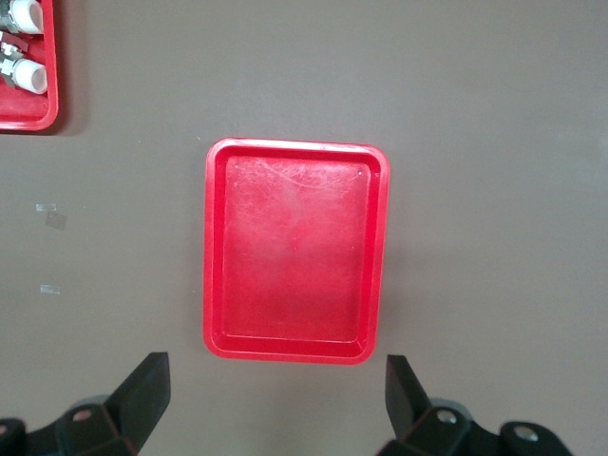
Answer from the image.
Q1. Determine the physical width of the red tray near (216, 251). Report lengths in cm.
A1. 26.7

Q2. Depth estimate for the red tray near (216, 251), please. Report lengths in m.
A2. 0.554

